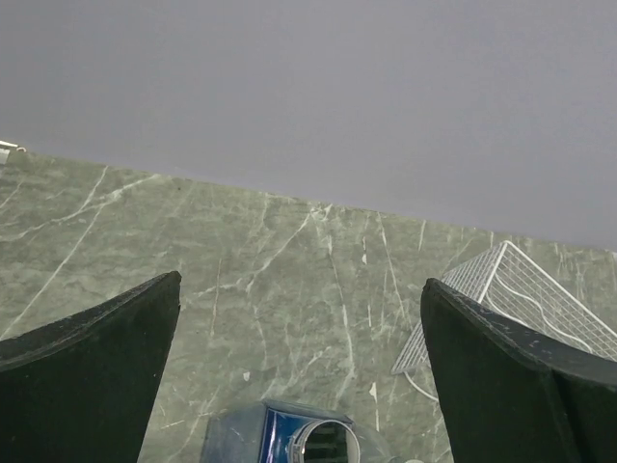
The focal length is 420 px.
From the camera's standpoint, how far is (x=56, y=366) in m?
0.080

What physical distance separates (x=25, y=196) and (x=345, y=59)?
425 millimetres

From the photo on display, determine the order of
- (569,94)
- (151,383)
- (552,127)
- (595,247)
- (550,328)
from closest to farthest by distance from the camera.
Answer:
(151,383)
(569,94)
(552,127)
(550,328)
(595,247)

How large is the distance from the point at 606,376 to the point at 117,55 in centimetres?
48.7

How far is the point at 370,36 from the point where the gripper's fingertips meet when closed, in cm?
34.3

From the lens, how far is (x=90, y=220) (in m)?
0.537

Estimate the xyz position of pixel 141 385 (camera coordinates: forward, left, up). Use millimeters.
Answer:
(119, 48, -44)

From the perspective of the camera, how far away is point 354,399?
1.811ft

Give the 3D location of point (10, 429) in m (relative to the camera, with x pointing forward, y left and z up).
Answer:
(0.068, 0.049, -0.032)

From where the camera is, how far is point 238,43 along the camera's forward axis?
419 millimetres

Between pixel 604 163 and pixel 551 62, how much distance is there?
0.816ft

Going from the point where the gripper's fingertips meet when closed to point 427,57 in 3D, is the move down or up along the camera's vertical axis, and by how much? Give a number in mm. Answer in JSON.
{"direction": "up", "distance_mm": 200}

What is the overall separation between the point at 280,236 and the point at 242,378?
0.207 m

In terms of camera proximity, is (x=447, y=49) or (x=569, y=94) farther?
(x=569, y=94)

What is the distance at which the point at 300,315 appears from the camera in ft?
1.894

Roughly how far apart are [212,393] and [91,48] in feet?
1.314

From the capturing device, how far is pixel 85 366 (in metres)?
0.090

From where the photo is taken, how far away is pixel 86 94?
1.566ft

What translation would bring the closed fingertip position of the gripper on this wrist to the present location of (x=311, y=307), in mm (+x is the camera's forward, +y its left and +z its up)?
(440, -9, -89)

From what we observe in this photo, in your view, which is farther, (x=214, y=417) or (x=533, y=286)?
(x=533, y=286)

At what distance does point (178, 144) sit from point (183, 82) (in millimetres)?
109

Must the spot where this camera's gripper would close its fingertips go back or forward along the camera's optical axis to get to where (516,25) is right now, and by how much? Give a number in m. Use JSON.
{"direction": "forward", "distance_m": 0.248}

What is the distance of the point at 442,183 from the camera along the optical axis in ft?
2.098

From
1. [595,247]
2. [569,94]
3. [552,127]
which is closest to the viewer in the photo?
[569,94]

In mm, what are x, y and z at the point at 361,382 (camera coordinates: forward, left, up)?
(566, -72, -206)

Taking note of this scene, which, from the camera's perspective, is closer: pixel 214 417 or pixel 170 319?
pixel 170 319

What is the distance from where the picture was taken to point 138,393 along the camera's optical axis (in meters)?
0.117
